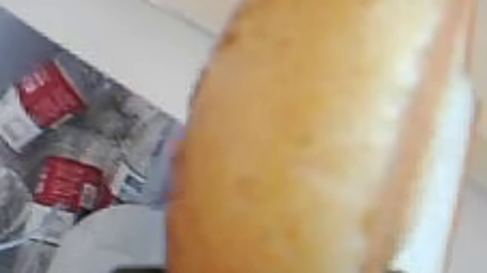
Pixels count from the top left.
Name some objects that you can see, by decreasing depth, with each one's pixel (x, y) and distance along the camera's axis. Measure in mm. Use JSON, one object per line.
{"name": "plastic bottle", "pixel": [72, 170], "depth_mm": 1118}
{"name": "plastic bottle", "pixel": [149, 140], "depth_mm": 1109}

